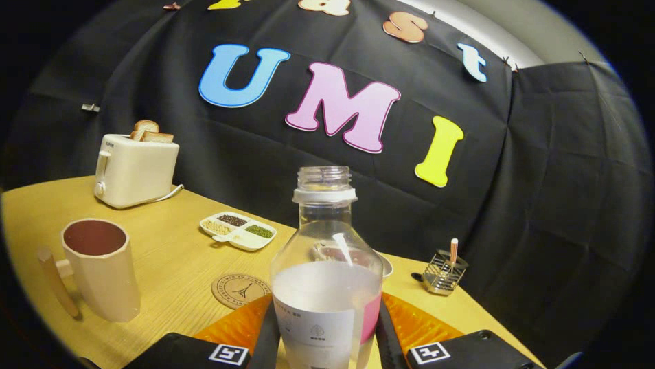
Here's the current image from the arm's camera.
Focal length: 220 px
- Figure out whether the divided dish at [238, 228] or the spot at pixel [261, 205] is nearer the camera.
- Looks like the divided dish at [238, 228].
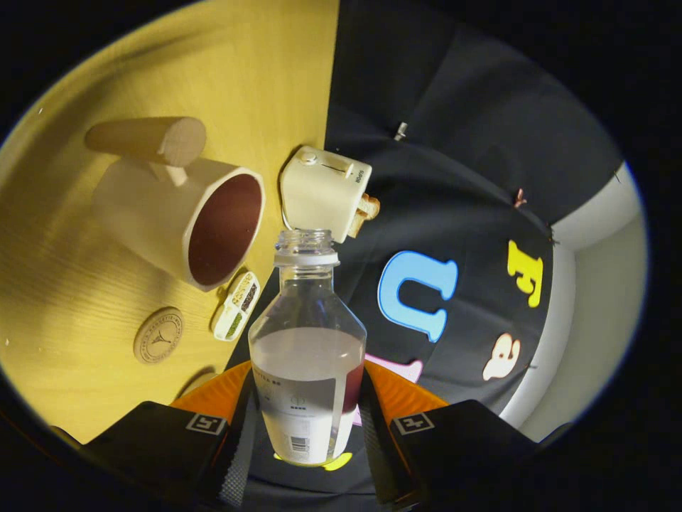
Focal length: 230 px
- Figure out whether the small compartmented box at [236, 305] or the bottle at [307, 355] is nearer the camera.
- Looks like the bottle.
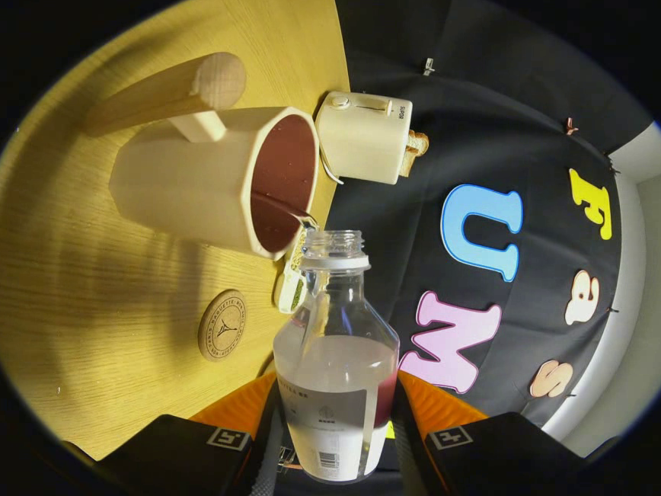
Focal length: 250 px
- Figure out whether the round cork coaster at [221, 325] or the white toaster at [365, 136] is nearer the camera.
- Looks like the round cork coaster.
